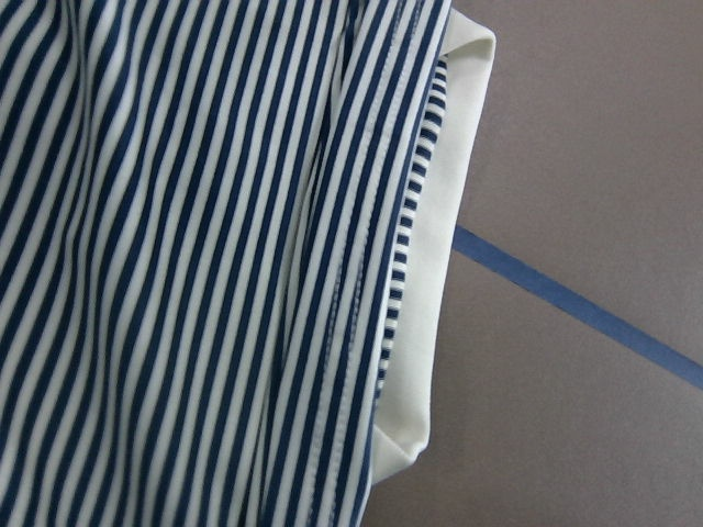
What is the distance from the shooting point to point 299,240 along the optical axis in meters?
0.16

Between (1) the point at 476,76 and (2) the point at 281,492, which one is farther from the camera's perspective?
(1) the point at 476,76

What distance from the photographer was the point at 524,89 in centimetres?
22.3

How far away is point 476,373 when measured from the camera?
0.19 m

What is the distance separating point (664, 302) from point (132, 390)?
223 mm

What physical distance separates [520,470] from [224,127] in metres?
0.16

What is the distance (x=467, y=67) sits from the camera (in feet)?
0.65

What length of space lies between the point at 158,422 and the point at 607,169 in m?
0.21

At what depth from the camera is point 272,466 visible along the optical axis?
5.84 inches

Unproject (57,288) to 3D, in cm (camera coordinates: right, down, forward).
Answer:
(-8.3, 0.7, 14.3)

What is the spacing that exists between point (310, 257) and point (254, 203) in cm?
2.5

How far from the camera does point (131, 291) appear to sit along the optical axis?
0.14 metres

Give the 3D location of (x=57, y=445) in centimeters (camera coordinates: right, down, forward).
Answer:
(-8.0, 5.0, 13.7)

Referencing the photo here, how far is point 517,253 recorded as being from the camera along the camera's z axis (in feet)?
0.68

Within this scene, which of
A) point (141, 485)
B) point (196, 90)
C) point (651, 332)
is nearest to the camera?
point (141, 485)

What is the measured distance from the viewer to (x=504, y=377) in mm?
196

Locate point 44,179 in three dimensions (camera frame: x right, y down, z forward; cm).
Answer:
(-8.9, -2.4, 14.6)

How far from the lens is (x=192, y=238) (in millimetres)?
154

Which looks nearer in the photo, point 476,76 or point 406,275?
point 406,275

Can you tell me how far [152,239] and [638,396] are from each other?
0.671 ft

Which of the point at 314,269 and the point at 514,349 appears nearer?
the point at 314,269

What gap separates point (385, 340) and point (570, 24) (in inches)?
7.14

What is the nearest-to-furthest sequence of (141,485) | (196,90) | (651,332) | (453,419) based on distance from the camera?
(141,485) → (196,90) → (453,419) → (651,332)
